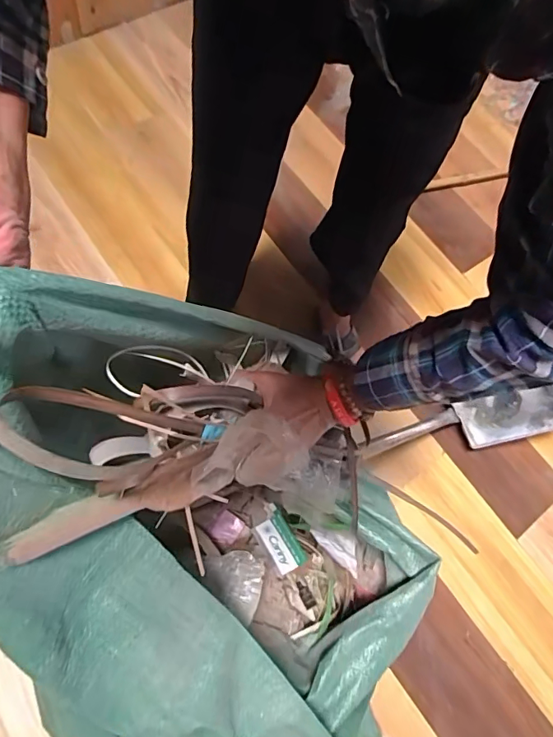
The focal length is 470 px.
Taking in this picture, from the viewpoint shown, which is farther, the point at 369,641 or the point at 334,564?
the point at 334,564

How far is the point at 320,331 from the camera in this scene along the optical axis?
114.1cm

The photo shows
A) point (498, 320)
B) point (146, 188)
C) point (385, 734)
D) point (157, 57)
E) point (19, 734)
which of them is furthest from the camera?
point (157, 57)

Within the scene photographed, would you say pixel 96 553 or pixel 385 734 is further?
pixel 385 734

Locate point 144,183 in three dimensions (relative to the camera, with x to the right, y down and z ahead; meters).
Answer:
(-0.382, -0.536, 1.351)

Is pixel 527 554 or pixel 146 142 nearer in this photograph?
pixel 527 554

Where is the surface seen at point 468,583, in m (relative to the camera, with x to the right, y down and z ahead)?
(0.419, 0.469, 1.019)

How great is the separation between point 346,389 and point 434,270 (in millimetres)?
1006

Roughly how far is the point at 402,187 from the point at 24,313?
1.887ft

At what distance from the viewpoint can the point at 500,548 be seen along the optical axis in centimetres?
106.7

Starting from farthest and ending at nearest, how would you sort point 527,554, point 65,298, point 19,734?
point 527,554 > point 19,734 > point 65,298

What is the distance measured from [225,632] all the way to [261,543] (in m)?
0.22

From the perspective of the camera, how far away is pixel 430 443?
44.13 inches

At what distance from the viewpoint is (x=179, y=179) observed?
4.697 feet

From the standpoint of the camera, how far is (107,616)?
42.5 cm

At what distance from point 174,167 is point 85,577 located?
1.31 meters

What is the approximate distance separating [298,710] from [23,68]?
0.65 meters

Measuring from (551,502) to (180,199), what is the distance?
1306 millimetres

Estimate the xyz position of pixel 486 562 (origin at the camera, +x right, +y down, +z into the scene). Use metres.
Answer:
(0.471, 0.435, 1.049)

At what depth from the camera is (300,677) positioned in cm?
58.9

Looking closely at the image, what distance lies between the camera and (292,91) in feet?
1.95

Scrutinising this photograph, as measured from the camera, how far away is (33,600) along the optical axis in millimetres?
362

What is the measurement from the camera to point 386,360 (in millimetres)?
426
